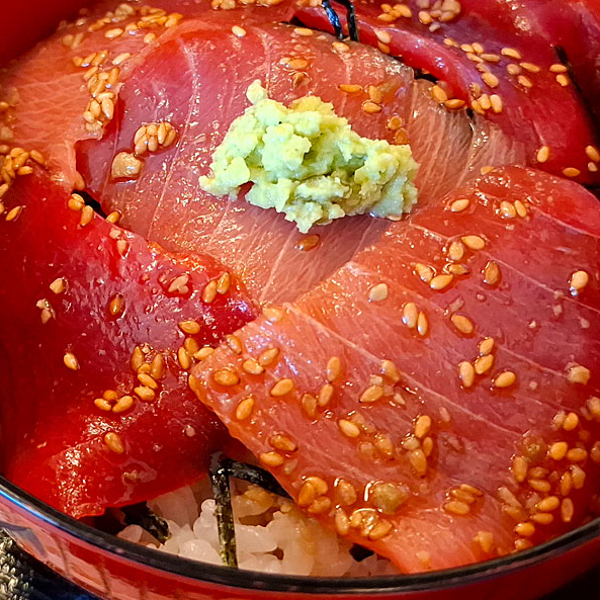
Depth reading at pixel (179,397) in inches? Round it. 7
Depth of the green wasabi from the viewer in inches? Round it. 7
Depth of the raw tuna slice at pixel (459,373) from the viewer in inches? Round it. 7
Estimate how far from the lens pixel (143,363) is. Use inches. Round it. 7
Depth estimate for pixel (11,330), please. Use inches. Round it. 7
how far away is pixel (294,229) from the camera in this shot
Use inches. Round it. 7
